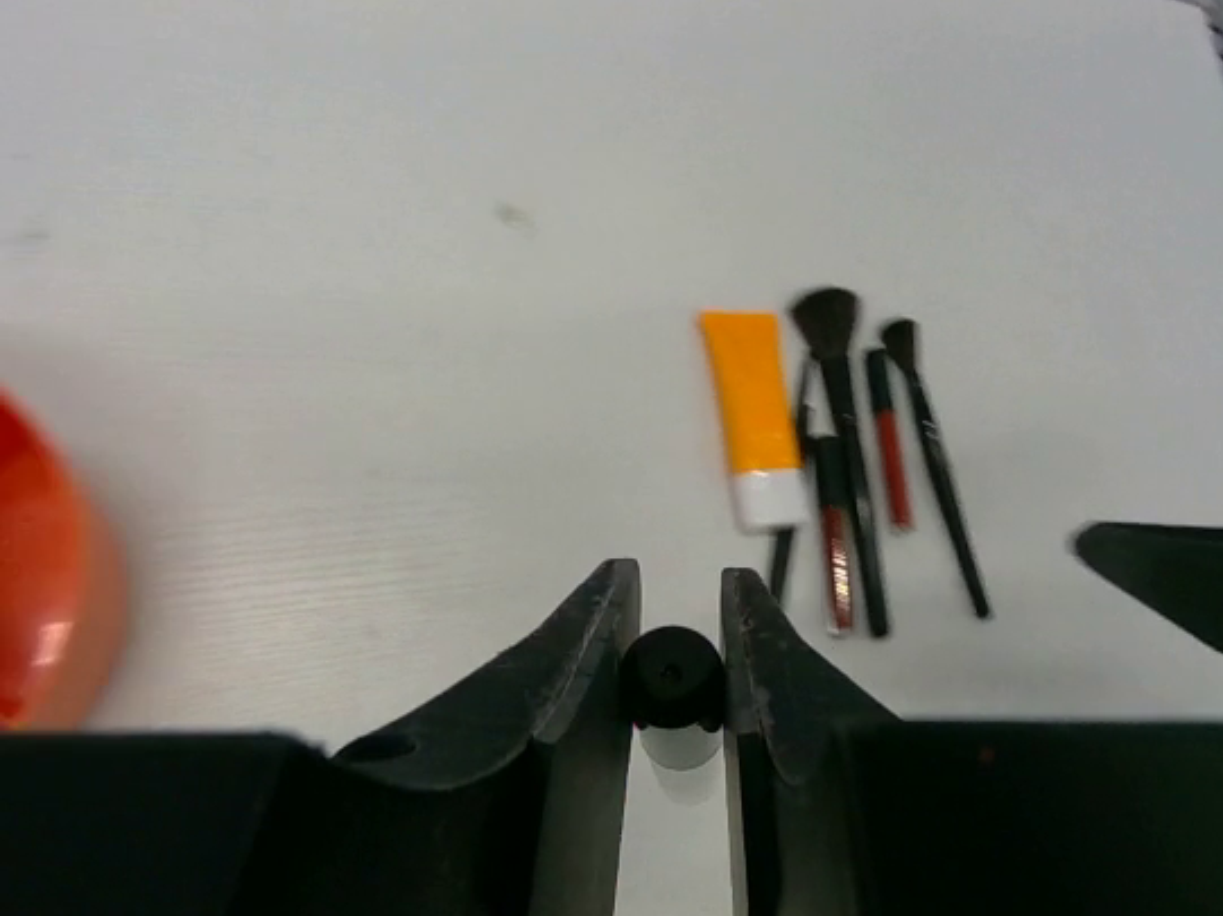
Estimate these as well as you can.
Question: If they were exactly equal in size, which would fill more of the frame: the black cap located at 670,672 or the orange-white tube?
(a) the orange-white tube
(b) the black cap
Answer: (b)

Question: If two balls were rolled at equal speed straight from the camera, one to the black cap located at 670,672 and one to the orange-white tube, which object would be hit first, the black cap located at 670,672 or the orange-white tube?
(a) the orange-white tube
(b) the black cap
Answer: (b)

